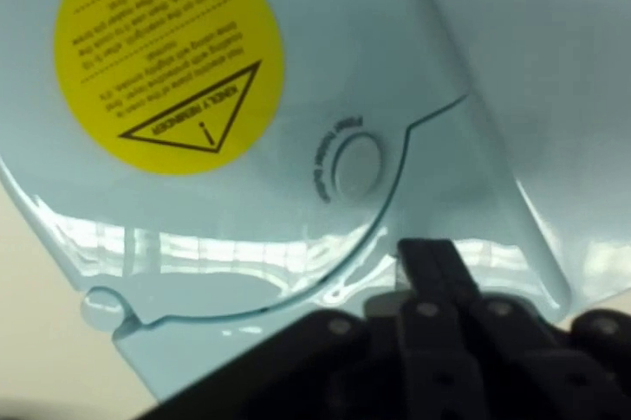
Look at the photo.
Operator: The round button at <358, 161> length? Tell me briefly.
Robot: Somewhere around 2.0 centimetres.
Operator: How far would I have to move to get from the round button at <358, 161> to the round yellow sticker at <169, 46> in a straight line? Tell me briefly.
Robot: Around 6.3 centimetres, point to point.
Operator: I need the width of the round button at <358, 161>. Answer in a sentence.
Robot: That'd be about 1.4 centimetres.
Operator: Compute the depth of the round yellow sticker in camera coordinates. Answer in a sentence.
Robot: The depth is 18.0 centimetres.
